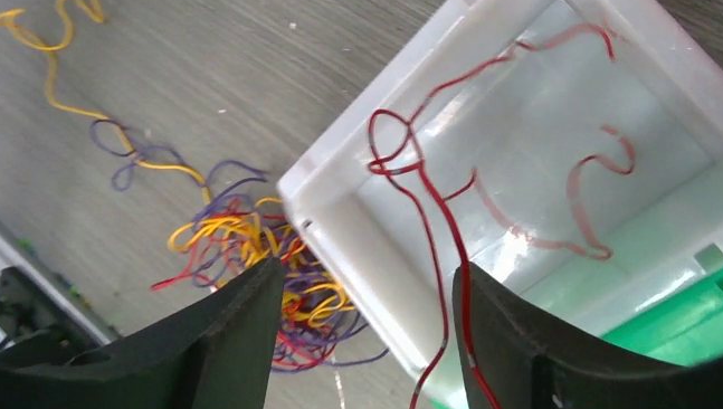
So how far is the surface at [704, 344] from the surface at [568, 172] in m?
0.099 m.

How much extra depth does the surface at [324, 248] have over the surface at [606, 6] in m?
0.101 m.

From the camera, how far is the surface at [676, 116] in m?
0.201 m.

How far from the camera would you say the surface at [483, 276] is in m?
0.121 m.

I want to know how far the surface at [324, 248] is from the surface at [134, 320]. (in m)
0.230 m.

